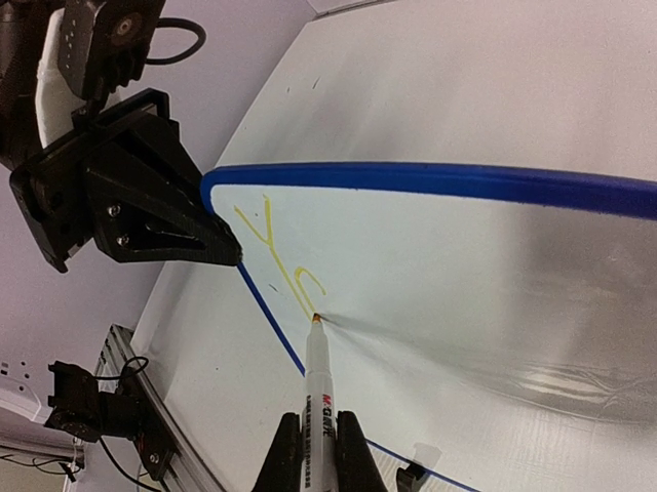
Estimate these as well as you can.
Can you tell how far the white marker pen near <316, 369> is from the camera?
Approximately 0.108 meters
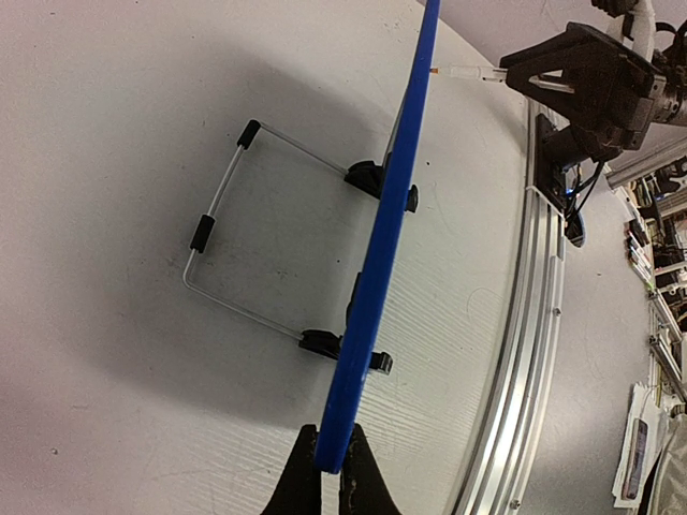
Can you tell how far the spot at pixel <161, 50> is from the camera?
Approximately 0.287 meters
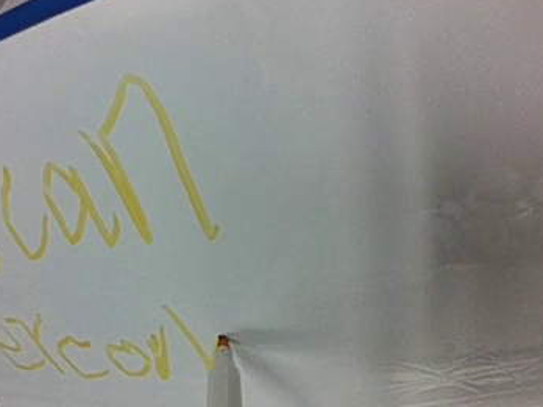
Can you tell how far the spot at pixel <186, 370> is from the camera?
Approximately 0.156 meters
